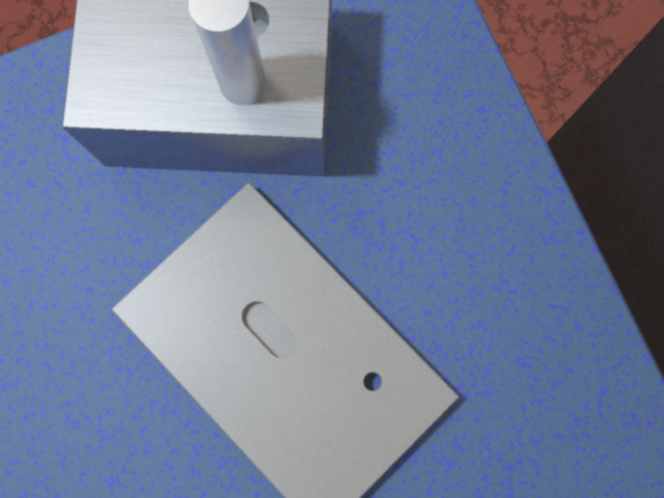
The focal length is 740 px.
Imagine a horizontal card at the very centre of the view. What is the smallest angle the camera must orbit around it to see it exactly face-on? 10°.
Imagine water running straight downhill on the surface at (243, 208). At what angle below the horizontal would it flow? 0°.
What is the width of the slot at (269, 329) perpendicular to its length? 1.3 centimeters.
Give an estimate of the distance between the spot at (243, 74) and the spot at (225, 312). 11.1 centimeters.
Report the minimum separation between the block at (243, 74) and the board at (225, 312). 0.7 centimeters.
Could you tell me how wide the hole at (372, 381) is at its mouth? 0.8 centimeters.
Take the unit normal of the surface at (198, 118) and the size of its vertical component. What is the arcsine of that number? 90°.
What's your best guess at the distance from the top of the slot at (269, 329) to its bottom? 0.5 centimeters.
